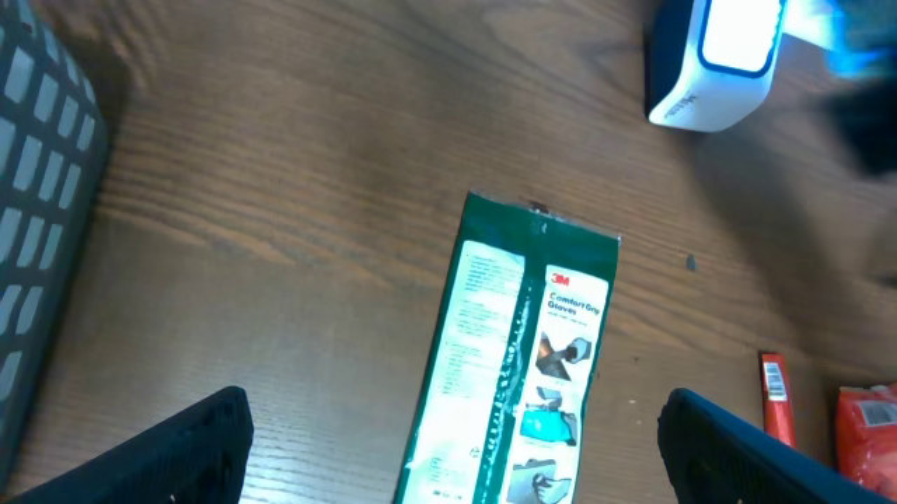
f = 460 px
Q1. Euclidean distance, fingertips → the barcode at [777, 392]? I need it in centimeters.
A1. 43.7 cm

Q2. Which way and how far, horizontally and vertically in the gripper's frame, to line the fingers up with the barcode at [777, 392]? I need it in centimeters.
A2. 29.2 cm to the right, 22.0 cm down

